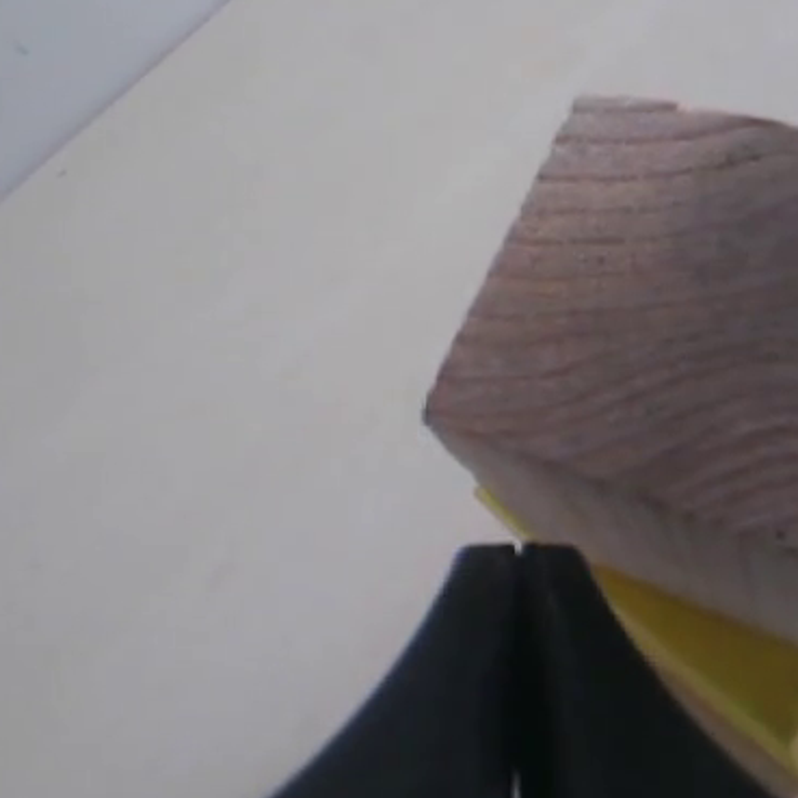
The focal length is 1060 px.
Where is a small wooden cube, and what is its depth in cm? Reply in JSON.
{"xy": [690, 373], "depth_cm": 11.5}
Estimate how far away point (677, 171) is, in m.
0.128
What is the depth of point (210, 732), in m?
0.316
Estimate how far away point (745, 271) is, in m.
0.119
